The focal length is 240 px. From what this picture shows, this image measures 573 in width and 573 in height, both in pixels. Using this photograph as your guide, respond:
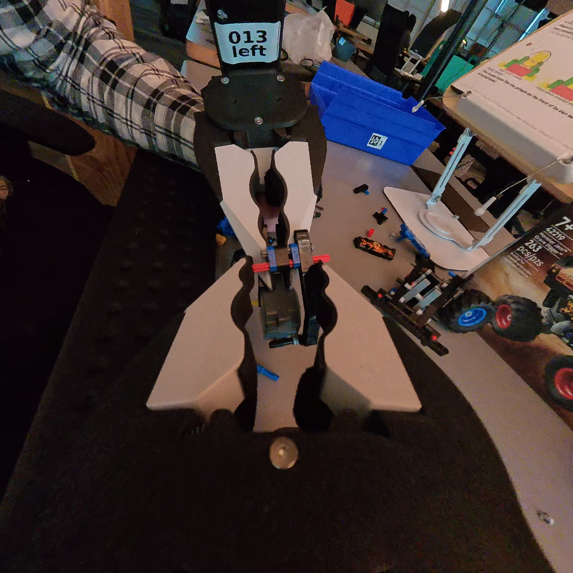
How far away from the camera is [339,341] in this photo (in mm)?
81

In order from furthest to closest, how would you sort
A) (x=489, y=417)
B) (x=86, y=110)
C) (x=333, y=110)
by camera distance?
(x=333, y=110) > (x=86, y=110) > (x=489, y=417)

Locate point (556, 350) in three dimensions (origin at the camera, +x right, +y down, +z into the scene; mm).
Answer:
(293, 70, 261)

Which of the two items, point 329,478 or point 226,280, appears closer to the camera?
point 329,478

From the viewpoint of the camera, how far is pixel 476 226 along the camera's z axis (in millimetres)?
535

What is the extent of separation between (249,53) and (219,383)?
20.6 centimetres

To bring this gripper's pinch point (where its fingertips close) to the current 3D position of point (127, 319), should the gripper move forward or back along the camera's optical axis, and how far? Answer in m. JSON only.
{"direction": "forward", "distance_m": 0.027}

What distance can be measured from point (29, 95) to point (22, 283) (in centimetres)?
152.9

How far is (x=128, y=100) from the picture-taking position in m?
0.268

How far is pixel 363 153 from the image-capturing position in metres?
0.597

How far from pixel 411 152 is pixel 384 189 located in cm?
21.3

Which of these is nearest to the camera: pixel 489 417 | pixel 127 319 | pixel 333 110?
pixel 127 319

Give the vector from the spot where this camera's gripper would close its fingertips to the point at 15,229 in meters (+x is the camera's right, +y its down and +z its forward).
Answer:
(-0.345, -0.058, 0.153)

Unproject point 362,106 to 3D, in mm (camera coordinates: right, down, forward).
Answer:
(162, -385, 513)

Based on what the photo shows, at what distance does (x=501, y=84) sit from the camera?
1.182 feet

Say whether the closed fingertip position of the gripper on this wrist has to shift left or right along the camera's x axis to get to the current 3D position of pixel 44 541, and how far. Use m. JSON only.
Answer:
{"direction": "left", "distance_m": 0.042}

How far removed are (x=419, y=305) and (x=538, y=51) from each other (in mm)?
437

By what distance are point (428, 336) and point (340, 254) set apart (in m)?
0.149

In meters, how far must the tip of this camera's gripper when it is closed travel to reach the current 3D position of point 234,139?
0.095

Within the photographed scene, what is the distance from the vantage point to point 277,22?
14.3 cm

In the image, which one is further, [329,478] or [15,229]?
[15,229]

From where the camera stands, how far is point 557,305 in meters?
0.250

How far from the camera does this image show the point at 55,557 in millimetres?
38

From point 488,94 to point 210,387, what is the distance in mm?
544

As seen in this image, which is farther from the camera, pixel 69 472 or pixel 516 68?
pixel 516 68

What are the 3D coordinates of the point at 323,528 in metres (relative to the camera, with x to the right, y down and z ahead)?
(0.006, 0.040, 0.040)

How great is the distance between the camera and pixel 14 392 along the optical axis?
0.230m
